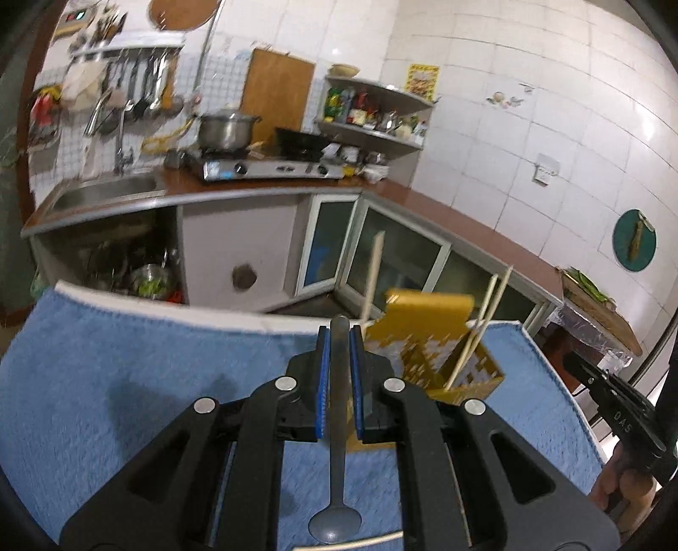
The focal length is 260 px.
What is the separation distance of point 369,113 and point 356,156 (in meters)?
0.326

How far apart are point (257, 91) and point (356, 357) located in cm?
153.8

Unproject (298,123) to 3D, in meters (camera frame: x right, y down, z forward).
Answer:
(-0.249, -0.919, 1.448)

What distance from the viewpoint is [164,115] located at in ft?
2.904

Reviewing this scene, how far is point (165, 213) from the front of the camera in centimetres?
80.3

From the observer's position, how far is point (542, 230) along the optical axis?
1.167 m

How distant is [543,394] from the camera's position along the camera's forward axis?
1.159 feet

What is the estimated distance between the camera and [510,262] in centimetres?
93.3

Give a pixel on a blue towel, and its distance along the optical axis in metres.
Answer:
(127, 381), 0.218 metres

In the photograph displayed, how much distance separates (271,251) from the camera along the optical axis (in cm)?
123.5

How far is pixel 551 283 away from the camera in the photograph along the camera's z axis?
0.875 m

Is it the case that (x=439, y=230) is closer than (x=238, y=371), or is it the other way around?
(x=238, y=371)

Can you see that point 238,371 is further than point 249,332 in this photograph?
No

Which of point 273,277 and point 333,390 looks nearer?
point 333,390

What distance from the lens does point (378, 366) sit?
0.091 m

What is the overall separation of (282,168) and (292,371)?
1072mm

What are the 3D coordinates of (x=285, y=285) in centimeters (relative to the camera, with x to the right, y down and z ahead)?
(-29.6, 8.6, 143.9)

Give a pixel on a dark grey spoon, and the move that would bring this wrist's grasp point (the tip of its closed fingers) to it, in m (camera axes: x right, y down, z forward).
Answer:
(337, 466), offset (0.000, 0.052, -0.038)

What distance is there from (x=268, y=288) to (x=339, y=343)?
50.88 inches
